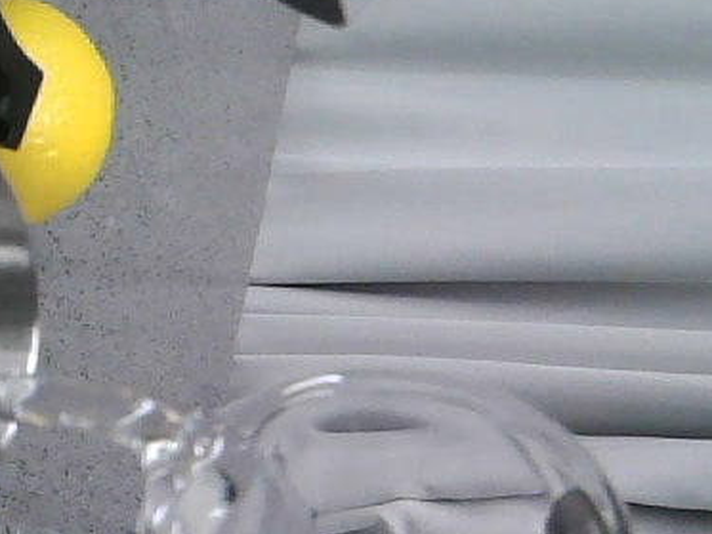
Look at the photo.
need distance the spot at pixel (x=697, y=44) to the spot at pixel (x=672, y=25)
A. 0.4 inches B. 0.9 inches C. 0.2 inches D. 1.9 inches
B

How far apart, point to point, are the spot at pixel (x=20, y=128) and the spot at pixel (x=149, y=533)?
A. 2.5 inches B. 4.9 inches
B

Does the spot at pixel (x=422, y=16) sit beyond the 10 inches mark from the camera?
A. Yes B. No
A

